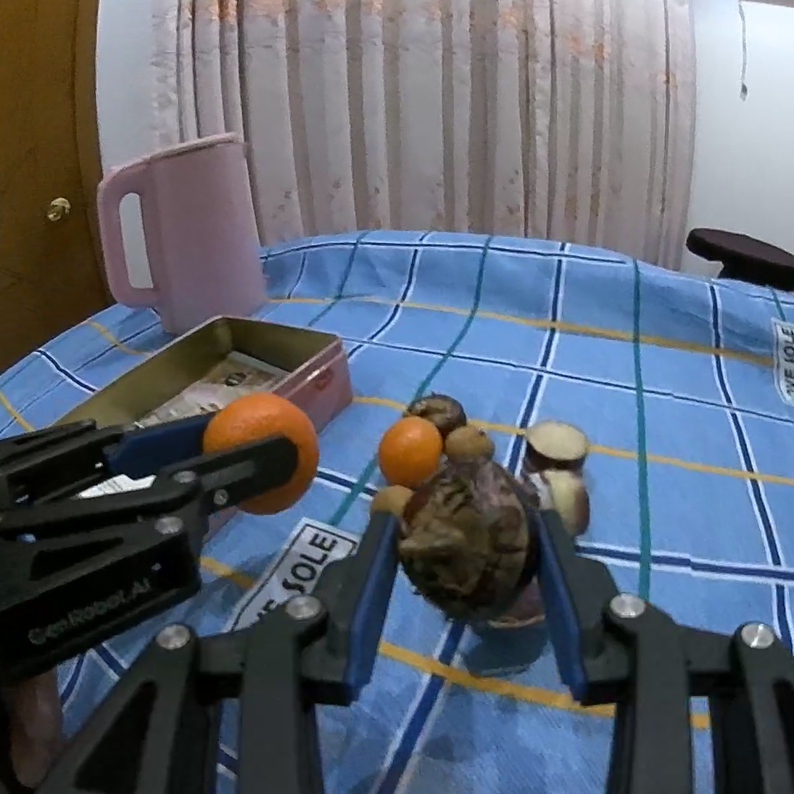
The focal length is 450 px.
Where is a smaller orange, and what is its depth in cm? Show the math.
Location: (412, 444)
Edge pixels: (378, 445), (440, 457)
Size in pixels = √((440 − 378)² + (457 − 445)²) = 63 px
Real size ≈ 3.3 cm
Distance from the camera = focal length × real size / size in pixels = 450 × 3.3 / 63 = 23.6 cm
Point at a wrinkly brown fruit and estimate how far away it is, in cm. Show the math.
Location: (465, 552)
Edge pixels: (402, 539), (531, 539)
Size in pixels = 531 − 402 = 129 px
Real size ≈ 3.1 cm
Distance from the camera = focal length × real size / size in pixels = 450 × 3.1 / 129 = 10.8 cm
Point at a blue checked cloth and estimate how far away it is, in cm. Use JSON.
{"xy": [440, 774], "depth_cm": 11.4}
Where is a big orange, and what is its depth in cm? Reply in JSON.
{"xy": [263, 415], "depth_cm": 15.3}
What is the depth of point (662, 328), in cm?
36.6
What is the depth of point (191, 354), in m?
0.321
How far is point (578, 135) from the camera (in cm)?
144.9
